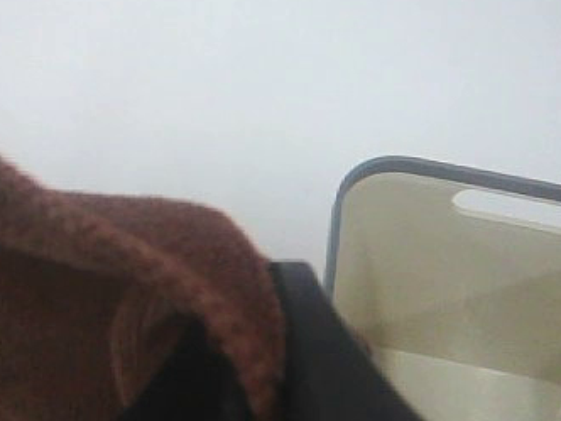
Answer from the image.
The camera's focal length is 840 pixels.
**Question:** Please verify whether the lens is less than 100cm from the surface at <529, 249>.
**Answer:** yes

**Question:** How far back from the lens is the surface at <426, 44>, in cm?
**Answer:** around 92.5cm

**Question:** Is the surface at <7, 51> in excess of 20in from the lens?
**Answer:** yes

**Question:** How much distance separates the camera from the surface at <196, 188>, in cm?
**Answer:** around 76.9cm

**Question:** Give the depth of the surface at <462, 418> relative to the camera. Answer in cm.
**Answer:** around 66.0cm

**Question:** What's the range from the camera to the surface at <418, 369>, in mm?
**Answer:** around 679mm

